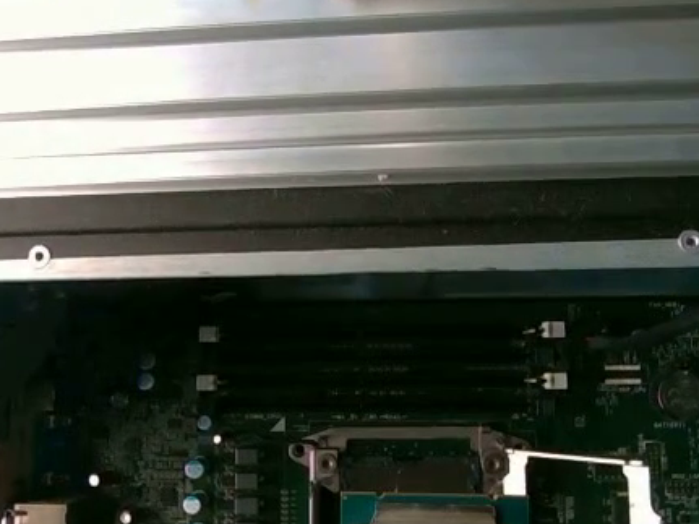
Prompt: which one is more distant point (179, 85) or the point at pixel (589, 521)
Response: Point (179, 85)

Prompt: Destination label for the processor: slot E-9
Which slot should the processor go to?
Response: The processor should go to slot E-9.

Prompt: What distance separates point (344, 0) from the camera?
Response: Approximately 325 millimeters

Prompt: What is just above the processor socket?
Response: Long black memory slots

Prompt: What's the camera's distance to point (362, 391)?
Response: Approximately 278 millimeters

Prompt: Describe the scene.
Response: A dark green circuit board with a processor socket, long black memory slots and small capacitors fills the lower part of the view. Above it is a wide, ridged silver metal surface with a dark strip and a metal rail along its lower side. The board is dimly lit, while the metal is bright and shiny.

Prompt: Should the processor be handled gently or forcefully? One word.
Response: Gently

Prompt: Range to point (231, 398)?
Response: Approximately 282 millimeters

